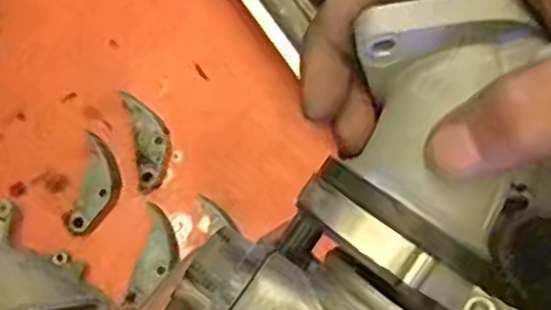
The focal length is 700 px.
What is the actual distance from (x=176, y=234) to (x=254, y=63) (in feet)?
0.56

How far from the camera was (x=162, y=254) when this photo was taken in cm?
58.9

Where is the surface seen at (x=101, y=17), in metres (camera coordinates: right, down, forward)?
(-0.163, -0.129, 0.661)

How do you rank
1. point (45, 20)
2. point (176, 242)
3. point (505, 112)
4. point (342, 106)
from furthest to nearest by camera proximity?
1. point (45, 20)
2. point (176, 242)
3. point (342, 106)
4. point (505, 112)

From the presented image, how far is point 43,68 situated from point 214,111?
16.5 cm

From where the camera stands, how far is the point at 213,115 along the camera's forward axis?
632mm

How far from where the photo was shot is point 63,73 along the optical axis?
64.5cm

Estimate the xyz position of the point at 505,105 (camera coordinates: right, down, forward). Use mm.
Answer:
(51, -11, 159)

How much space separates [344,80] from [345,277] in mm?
55

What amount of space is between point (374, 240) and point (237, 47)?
1.589 feet

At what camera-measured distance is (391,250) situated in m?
0.18

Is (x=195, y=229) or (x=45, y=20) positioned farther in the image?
(x=45, y=20)

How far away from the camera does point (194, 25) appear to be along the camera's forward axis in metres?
0.65

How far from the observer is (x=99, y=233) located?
1.961ft

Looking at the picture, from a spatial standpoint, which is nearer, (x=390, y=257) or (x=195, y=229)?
(x=390, y=257)

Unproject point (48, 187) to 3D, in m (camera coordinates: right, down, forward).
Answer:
(-0.200, 0.028, 0.614)

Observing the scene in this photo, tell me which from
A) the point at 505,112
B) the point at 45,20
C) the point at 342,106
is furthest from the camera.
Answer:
the point at 45,20

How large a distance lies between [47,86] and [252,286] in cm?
50.5

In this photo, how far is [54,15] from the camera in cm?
66.3

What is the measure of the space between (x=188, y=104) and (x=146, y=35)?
3.11 inches

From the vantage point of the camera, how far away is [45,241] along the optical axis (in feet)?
1.96

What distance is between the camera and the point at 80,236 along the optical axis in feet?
1.96
